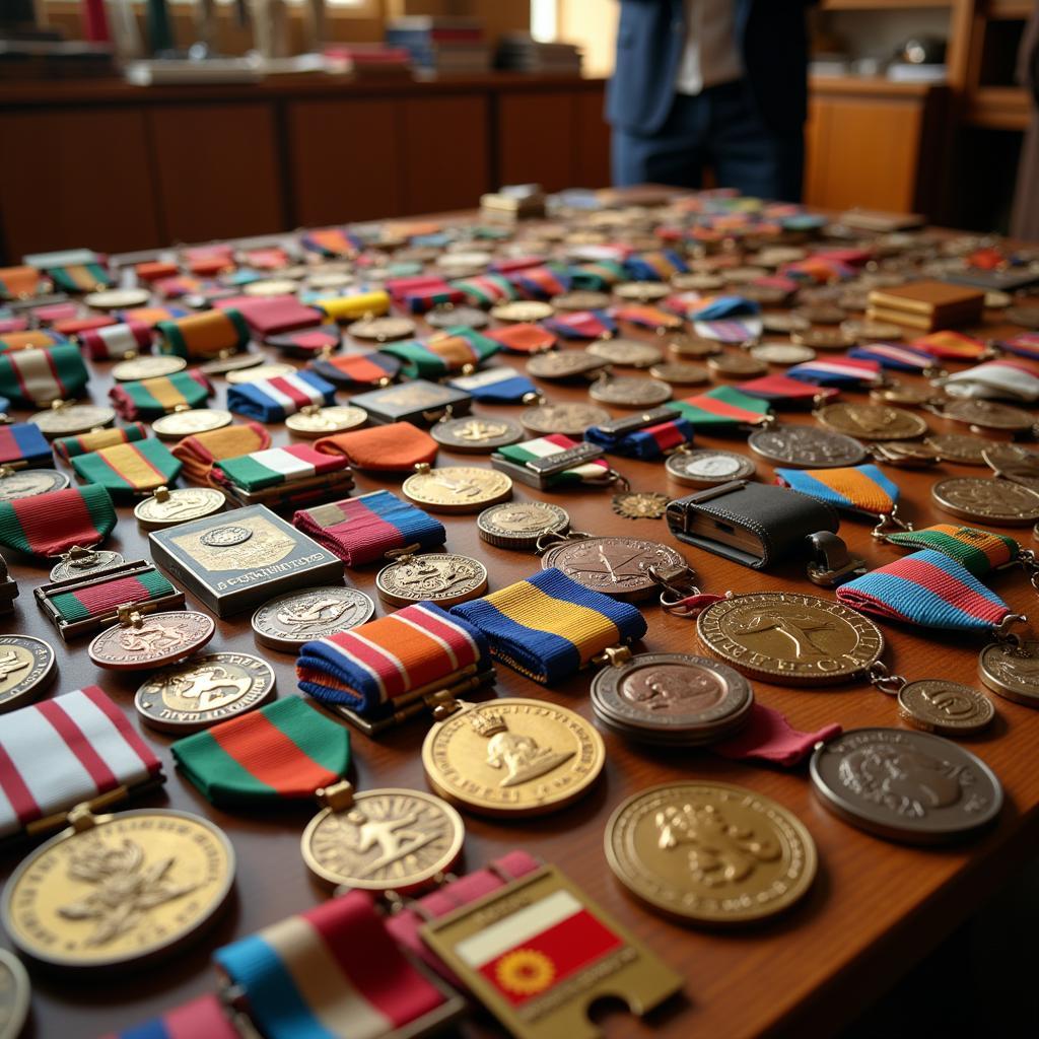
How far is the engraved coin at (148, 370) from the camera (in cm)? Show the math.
Edges: (111, 372), (186, 362)
Real size: about 3.5 cm
Apparent size = sqrt((186 - 111)^2 + (372 - 362)^2) = 76 px
Focal length: about 1110 px
Depth = focal length * real size / apparent size = 1110 * 3.5 / 76 = 51.1 cm
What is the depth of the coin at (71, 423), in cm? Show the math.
Edges: (35, 425), (114, 410)
Real size: about 3.2 cm
Apparent size = sqrt((114 - 35)^2 + (425 - 410)^2) = 80 px
Depth = focal length * real size / apparent size = 1110 * 3.2 / 80 = 44.4 cm
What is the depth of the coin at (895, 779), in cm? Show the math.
Edges: (809, 762), (1002, 811)
Real size: about 4.1 cm
Apparent size = sqrt((1002 - 809)^2 + (811 - 762)^2) = 199 px
Depth = focal length * real size / apparent size = 1110 * 4.1 / 199 = 22.9 cm
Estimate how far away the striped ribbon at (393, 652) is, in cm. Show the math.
Edges: (303, 691), (477, 629)
Real size: about 4.3 cm
Apparent size = sqrt((477 - 303)^2 + (691 - 629)^2) = 185 px
Depth = focal length * real size / apparent size = 1110 * 4.3 / 185 = 25.8 cm
